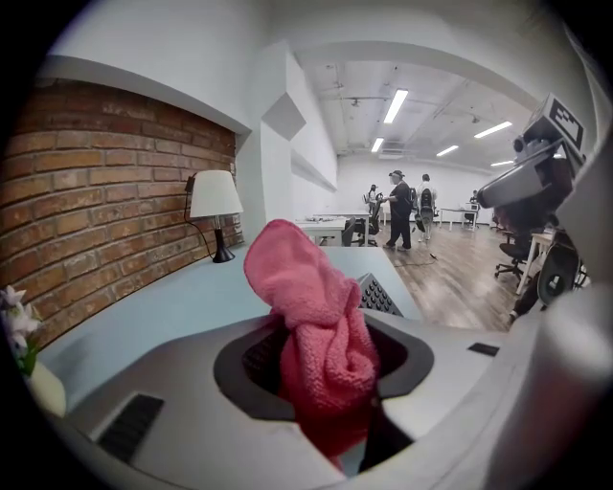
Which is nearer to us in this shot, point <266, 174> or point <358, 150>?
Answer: point <266, 174>
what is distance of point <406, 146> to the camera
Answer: 408 centimeters
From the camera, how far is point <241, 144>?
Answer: 70 centimeters
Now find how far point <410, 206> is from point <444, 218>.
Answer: 380 centimeters
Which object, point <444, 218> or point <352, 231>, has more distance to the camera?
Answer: point <444, 218>
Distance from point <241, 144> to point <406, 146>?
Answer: 575 centimeters
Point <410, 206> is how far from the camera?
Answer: 242 centimeters
